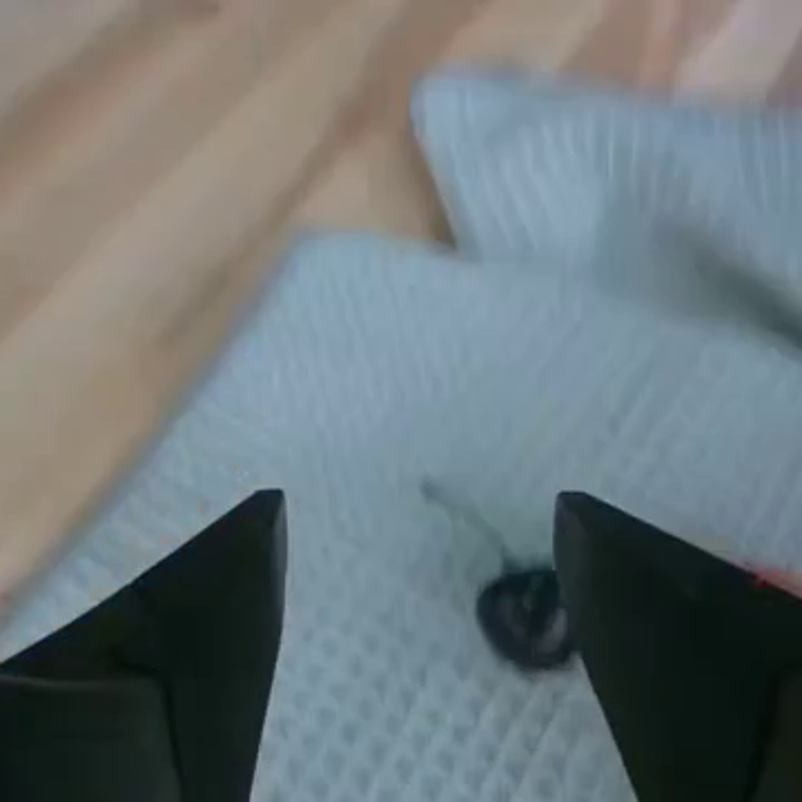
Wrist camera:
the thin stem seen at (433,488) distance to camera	195 mm
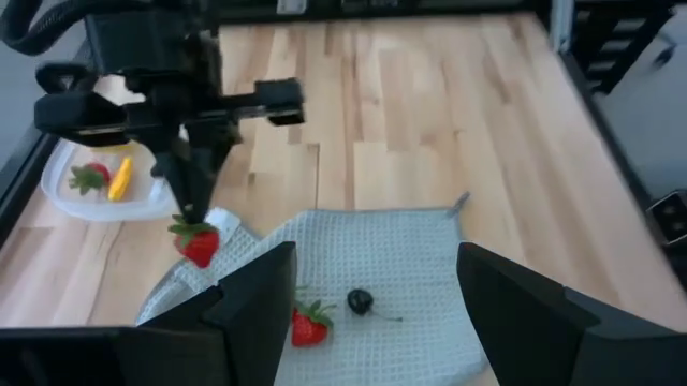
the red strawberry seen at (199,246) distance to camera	267 mm
